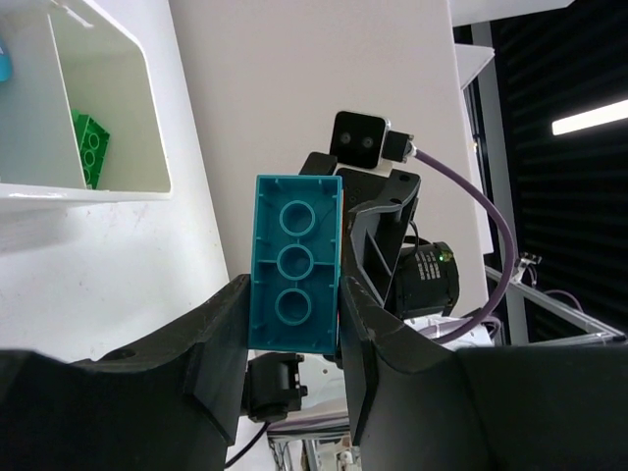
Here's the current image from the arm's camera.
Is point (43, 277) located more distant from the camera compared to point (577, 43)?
no
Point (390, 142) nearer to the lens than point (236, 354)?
no
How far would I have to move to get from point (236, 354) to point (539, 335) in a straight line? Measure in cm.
469.1 cm
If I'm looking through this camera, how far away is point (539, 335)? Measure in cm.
403.2 cm
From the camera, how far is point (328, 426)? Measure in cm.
82.1 cm
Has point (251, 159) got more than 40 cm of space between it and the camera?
yes
